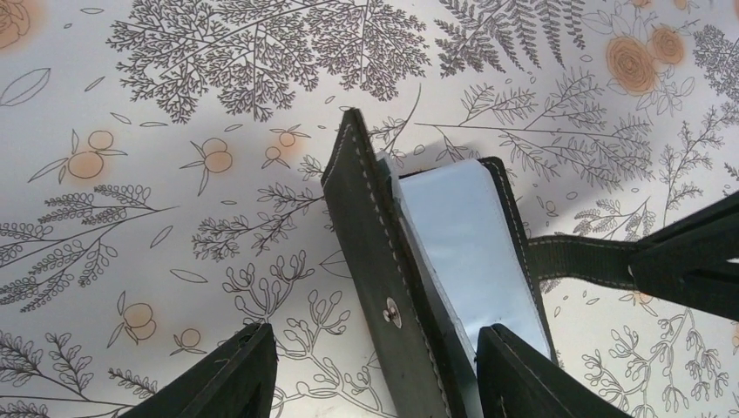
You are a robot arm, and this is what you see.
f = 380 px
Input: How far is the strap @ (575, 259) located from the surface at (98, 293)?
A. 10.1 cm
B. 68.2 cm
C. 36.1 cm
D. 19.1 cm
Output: D. 19.1 cm
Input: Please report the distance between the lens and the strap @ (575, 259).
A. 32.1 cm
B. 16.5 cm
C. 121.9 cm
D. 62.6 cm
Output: B. 16.5 cm
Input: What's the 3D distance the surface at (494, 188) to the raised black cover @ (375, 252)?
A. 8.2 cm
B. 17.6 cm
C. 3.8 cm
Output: A. 8.2 cm
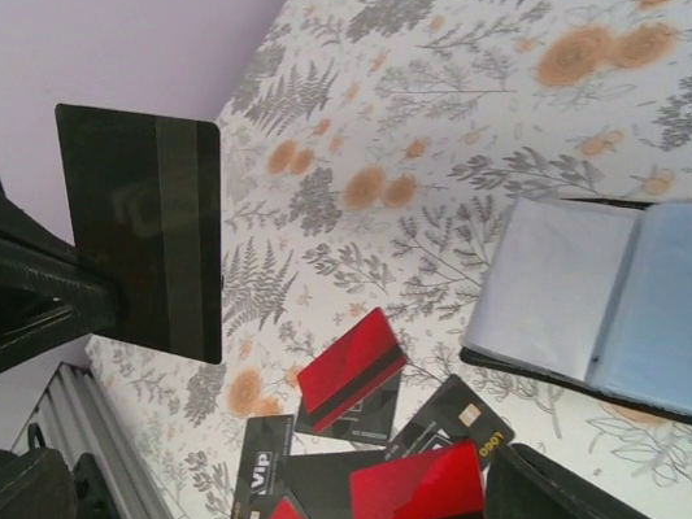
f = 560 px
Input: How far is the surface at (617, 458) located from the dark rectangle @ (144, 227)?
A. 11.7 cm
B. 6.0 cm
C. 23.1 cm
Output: C. 23.1 cm
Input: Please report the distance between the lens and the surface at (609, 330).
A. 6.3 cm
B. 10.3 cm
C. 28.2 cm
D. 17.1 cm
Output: C. 28.2 cm
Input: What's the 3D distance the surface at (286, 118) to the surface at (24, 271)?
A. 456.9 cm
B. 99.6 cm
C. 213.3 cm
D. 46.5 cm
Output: D. 46.5 cm
